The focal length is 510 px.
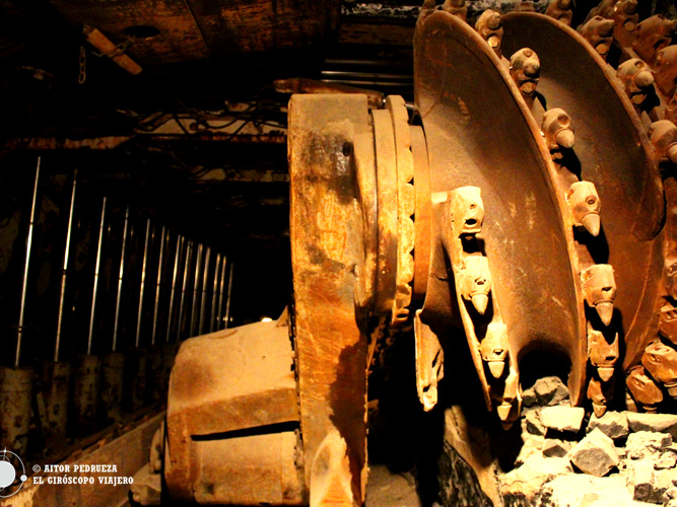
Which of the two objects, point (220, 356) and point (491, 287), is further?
point (220, 356)

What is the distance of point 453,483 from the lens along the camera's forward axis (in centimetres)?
223

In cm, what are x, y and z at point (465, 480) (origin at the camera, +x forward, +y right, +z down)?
(207, 52, 93)

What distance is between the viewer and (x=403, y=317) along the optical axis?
1.51m

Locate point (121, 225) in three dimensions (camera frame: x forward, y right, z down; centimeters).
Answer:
(558, -235, -30)

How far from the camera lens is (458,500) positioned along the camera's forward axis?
214cm

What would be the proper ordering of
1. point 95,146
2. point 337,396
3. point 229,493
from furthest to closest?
point 95,146 → point 229,493 → point 337,396

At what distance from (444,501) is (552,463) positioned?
3.40ft

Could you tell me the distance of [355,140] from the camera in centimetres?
154

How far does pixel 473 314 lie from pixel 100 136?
3.88 meters

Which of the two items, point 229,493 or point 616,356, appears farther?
point 229,493

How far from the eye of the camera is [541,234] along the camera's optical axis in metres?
1.34

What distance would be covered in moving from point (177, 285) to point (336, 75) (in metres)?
4.48

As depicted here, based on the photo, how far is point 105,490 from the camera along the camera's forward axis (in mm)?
2868

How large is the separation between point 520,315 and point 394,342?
4.59ft

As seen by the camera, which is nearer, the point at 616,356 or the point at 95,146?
the point at 616,356

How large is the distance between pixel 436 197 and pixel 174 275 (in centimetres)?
614

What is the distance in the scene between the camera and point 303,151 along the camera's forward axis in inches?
61.2

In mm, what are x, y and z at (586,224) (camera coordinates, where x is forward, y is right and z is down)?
(1208, 595, -69)

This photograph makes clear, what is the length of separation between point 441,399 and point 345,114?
146 cm

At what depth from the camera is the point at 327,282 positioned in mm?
1576

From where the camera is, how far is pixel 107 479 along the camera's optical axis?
2.94 metres

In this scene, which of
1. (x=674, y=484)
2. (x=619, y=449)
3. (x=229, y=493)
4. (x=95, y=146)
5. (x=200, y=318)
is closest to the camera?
(x=674, y=484)
